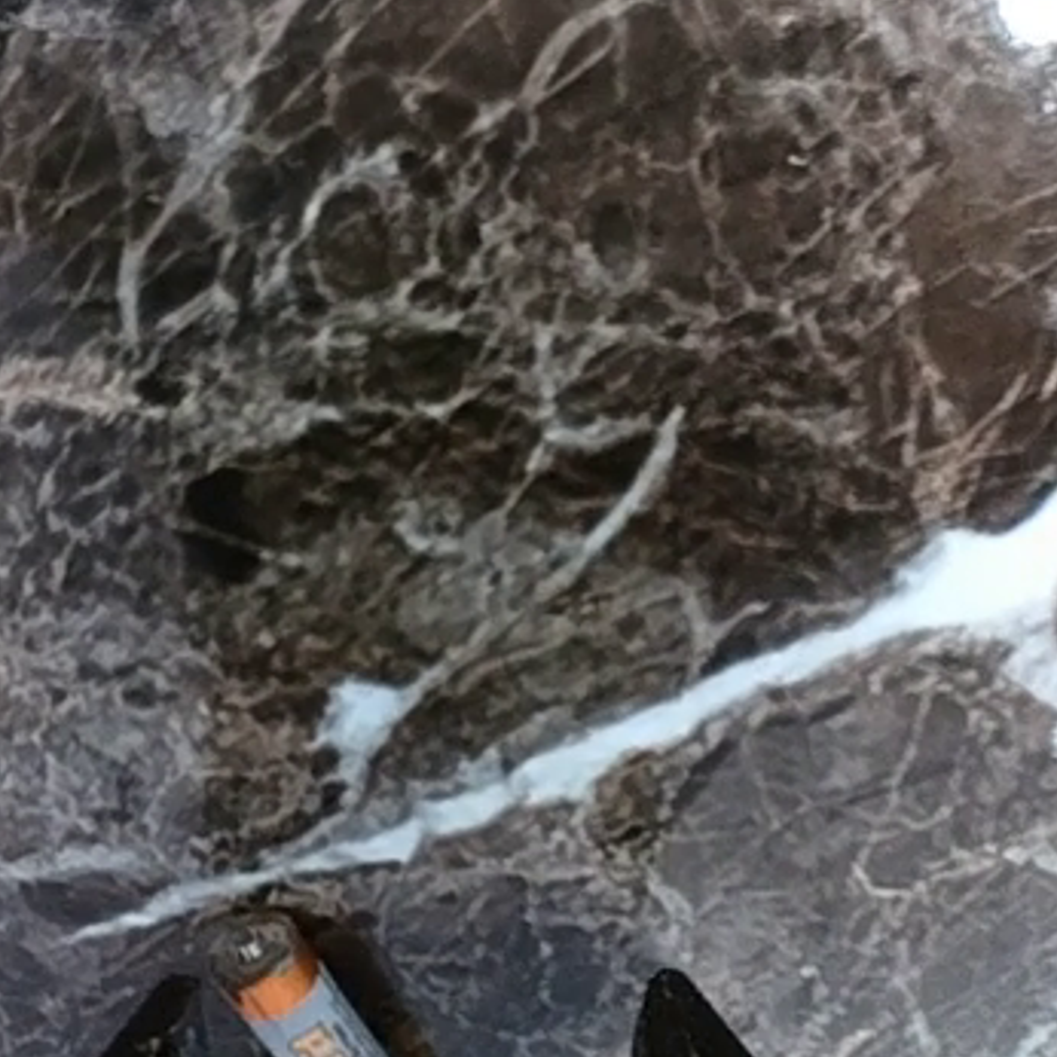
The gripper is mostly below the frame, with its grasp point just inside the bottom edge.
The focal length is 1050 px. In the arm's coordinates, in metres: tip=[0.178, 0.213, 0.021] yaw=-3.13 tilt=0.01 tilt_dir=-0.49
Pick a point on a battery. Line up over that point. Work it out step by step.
Battery: pixel (273, 976)
Where the gripper would land: (422, 949)
Gap right in the picture ≈ -0.014 m
Gap up in the picture ≈ 0.003 m
Picture right, in the arm's axes = (cos(yaw), sin(yaw)) = (cos(-3.13), sin(-3.13)) = (-1.000, -0.012)
Picture up, in the arm's axes = (-sin(yaw), cos(yaw)) = (0.012, -1.000)
Move = gap right × picture right + gap up × picture up = -0.014 × (-1.000, -0.012) + 0.003 × (0.012, -1.000) = (0.014, -0.003) m
Goal = tip + move = (0.178, 0.213) + (0.014, -0.003) = (0.192, 0.210) m
Length of the move = √(0.014² + (-0.003)²) = 0.014 m
Already lined up (within 0.02 m)? 0.014 < 0.02, so yes
